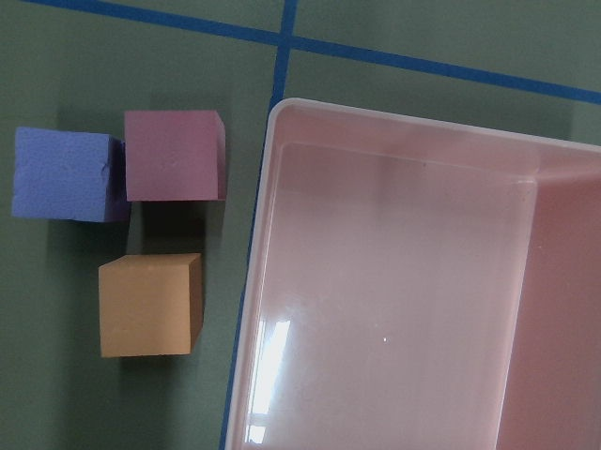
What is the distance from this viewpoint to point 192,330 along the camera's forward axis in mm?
305

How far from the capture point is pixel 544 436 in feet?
1.08

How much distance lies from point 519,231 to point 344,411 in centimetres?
21.4

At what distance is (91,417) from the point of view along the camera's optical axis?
0.35 meters

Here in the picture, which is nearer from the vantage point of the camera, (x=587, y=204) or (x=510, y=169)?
(x=587, y=204)

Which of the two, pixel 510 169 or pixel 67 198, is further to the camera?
pixel 510 169

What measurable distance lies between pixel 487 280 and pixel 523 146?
137 millimetres

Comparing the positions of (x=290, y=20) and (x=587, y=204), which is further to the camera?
(x=290, y=20)

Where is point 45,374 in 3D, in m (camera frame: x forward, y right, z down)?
(0.346, -0.205, 0.122)

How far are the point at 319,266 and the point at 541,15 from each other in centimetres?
28.2

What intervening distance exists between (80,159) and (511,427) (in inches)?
15.54

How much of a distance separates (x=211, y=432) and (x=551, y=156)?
33.6 centimetres

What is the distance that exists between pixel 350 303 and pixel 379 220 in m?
0.07

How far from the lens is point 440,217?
363 millimetres

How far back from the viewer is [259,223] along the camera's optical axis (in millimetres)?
255

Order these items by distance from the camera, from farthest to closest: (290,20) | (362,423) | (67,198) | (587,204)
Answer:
(362,423) → (290,20) → (587,204) → (67,198)

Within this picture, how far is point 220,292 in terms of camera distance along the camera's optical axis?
35.4 cm

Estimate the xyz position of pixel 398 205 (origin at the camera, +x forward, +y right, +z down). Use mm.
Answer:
(360, 81, -15)

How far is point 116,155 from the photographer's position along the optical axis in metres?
0.30

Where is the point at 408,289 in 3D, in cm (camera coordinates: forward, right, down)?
(36.5, 9.1, 5.6)

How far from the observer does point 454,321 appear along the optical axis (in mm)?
370

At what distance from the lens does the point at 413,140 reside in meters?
0.30

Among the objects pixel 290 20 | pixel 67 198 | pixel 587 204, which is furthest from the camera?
pixel 290 20
